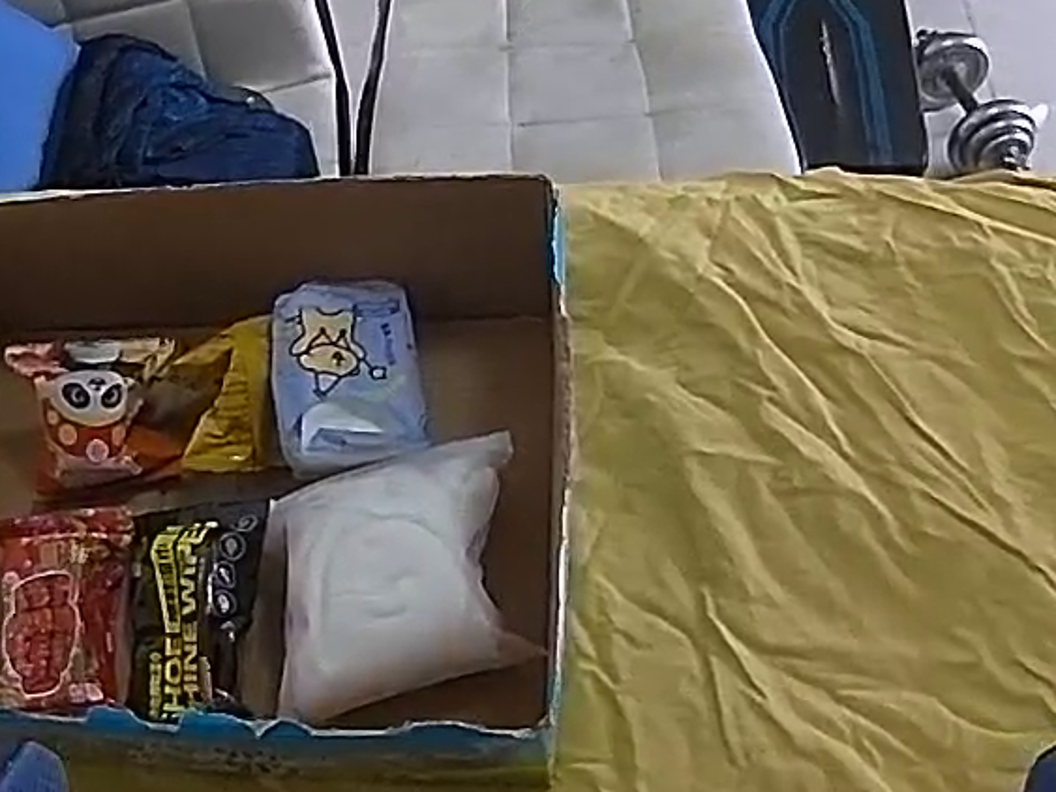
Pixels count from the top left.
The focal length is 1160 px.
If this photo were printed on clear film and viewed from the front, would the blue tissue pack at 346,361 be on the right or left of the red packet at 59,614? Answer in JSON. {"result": "right"}
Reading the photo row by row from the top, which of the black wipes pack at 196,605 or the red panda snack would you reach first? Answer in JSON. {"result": "the red panda snack"}
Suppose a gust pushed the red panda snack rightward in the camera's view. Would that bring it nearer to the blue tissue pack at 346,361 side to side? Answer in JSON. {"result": "yes"}
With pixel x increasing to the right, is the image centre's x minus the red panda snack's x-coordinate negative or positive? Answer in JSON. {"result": "positive"}
